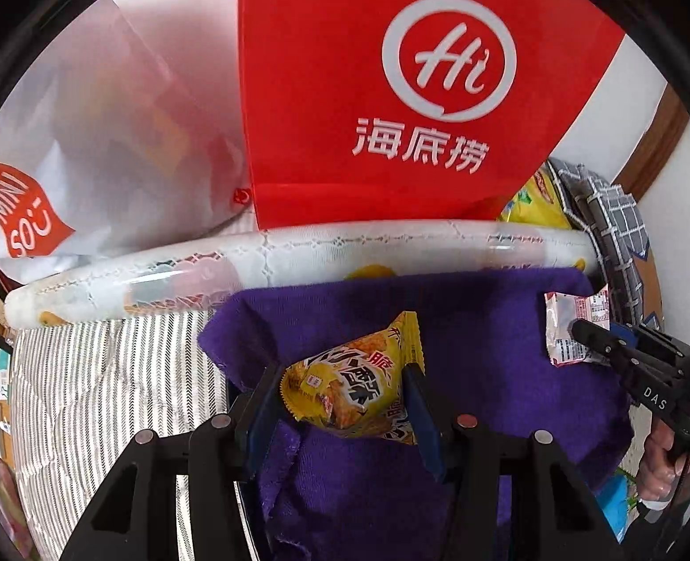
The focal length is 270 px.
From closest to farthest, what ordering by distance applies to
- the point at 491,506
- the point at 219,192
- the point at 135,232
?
1. the point at 491,506
2. the point at 135,232
3. the point at 219,192

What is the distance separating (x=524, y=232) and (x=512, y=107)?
106 millimetres

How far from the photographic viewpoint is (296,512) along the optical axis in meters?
0.10

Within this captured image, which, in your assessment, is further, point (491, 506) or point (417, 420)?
point (417, 420)

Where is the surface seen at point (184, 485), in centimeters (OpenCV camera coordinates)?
(-9.9, 12.2, 10.8)

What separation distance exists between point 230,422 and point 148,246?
0.14 metres

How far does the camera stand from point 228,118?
17.9 cm

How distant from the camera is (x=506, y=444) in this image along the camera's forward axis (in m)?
0.06

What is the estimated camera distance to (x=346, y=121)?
0.460 ft

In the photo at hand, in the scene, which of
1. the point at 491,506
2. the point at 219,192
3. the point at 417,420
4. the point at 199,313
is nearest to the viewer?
the point at 491,506

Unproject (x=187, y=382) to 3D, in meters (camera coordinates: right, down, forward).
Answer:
(-0.101, 0.064, 0.144)

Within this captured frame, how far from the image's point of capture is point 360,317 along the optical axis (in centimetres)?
16.6

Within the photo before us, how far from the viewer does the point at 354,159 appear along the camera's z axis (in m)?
0.17

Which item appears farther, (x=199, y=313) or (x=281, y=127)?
(x=199, y=313)

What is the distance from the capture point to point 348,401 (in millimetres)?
82

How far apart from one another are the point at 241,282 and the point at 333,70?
126mm

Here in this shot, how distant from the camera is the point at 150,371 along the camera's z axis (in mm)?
141

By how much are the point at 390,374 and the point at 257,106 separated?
0.15 meters

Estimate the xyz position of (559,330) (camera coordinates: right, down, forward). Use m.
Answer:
(0.189, 0.040, 0.181)

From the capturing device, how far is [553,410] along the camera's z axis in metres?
0.16

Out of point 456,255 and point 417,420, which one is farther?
point 456,255

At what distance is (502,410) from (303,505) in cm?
15.0

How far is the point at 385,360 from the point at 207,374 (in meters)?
0.12
